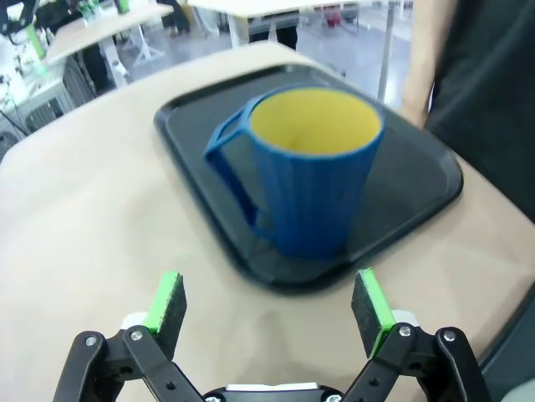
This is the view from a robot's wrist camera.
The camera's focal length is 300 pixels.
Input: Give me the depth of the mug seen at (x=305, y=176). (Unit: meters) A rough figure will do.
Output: about 0.15 meters
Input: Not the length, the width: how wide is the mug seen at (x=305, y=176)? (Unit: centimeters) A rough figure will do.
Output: about 10 centimeters
